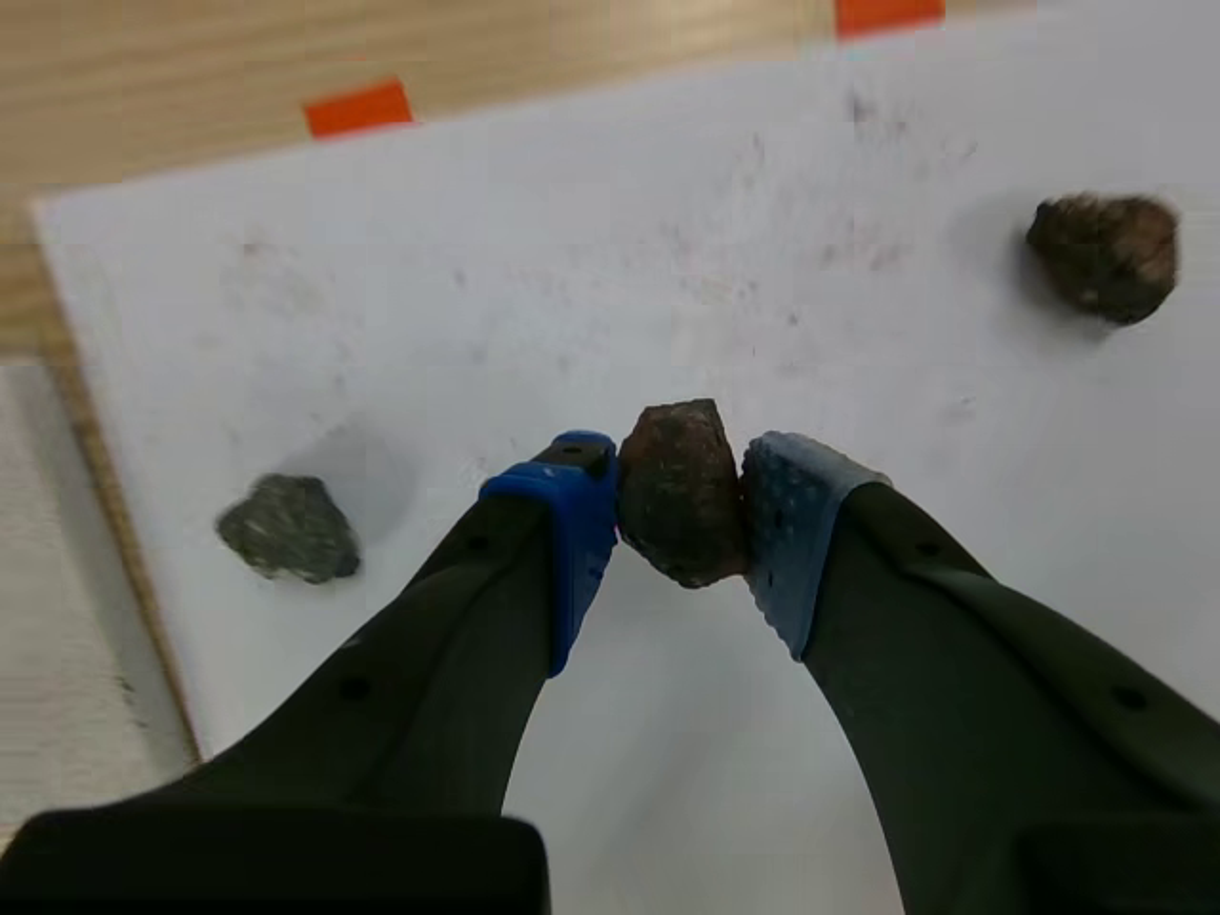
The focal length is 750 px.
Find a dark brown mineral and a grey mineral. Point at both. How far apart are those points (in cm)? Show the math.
Dark brown mineral: at (1104, 254), depth ~ 13.0 cm
Grey mineral: at (288, 528), depth ~ 14.2 cm
Gap in the image plane ~ 15.6 cm
Depth gap = 14.2 - 13.0 = 1.2 cm
Total distance = sqrt(gap in the image plane**2 + depth gap**2) = sqrt(15.6**2 + 1.2**2) = 15.6 cm
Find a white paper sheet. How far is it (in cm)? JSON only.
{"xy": [574, 250], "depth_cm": 14.9}
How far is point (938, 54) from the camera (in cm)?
14.1
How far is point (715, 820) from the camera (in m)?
0.177
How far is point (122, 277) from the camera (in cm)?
15.0
